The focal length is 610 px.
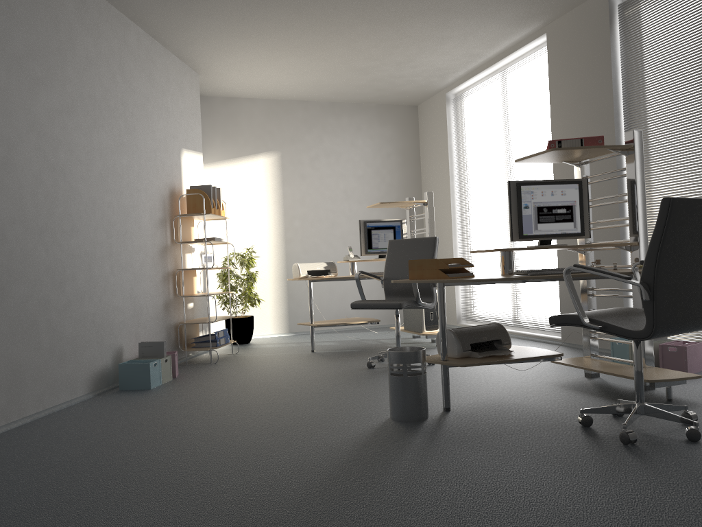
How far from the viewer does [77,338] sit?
4155 mm

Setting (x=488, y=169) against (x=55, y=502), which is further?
(x=488, y=169)

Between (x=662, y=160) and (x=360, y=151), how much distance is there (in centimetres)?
418

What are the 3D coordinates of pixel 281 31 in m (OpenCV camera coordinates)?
(-0.63, -2.11, 5.54)

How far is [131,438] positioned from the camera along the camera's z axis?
3110mm

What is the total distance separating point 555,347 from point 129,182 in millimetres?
3993

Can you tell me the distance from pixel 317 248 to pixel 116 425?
4.66 meters

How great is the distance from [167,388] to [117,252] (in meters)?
1.14

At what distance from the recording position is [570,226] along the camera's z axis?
3.79m

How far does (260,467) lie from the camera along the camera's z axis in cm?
256

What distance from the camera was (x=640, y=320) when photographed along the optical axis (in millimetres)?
2804

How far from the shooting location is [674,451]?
2505 millimetres

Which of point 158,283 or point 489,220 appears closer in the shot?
point 158,283

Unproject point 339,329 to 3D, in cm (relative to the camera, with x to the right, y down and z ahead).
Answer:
(-16, 86, 789)

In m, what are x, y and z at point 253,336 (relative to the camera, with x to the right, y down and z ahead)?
(-1.21, 0.90, 7.53)

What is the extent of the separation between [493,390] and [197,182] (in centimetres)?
396

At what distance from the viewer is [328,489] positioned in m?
2.27

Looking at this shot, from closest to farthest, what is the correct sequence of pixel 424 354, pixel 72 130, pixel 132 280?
pixel 424 354
pixel 72 130
pixel 132 280

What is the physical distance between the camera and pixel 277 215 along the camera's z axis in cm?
768

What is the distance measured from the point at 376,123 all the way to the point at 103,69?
415 centimetres

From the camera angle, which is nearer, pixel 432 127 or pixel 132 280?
pixel 132 280

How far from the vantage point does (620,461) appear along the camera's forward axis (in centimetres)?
242

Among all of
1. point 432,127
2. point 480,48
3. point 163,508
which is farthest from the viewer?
point 432,127
